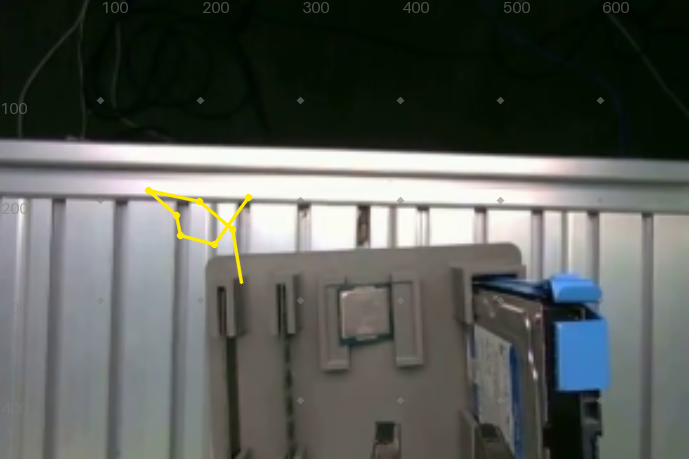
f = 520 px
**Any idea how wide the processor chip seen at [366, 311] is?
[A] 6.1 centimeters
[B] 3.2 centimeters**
[B]

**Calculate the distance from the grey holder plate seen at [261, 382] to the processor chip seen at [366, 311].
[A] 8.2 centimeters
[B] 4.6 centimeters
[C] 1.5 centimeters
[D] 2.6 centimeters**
[A]

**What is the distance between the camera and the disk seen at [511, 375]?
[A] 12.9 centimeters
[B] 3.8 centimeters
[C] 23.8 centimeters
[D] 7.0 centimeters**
[C]

